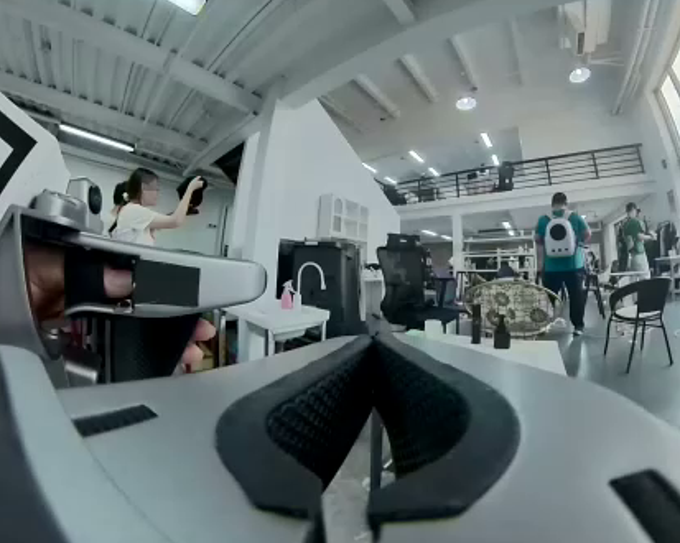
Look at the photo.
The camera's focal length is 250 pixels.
(1) More than 1.6 m between the camera and the point at (302, 290)?
A: No
B: Yes
Solution: B
(2) The point at (338, 45) — depth?
A: 0.4 m
B: 0.8 m
C: 1.5 m
D: 0.2 m
Solution: C
(3) Determine whether the point at (269, 99) is located at a distance greater than 1.2 m from the camera.
A: Yes
B: No
Solution: A
(4) How far off is the point at (555, 127) from whoever took this picture?
A: 2.8 m
B: 3.9 m
Solution: B
(5) Q: distance between the point at (302, 290) and the point at (157, 139)?
A: 12.9 m
B: 25.9 m
C: 3.2 m
D: 6.5 m
Solution: C
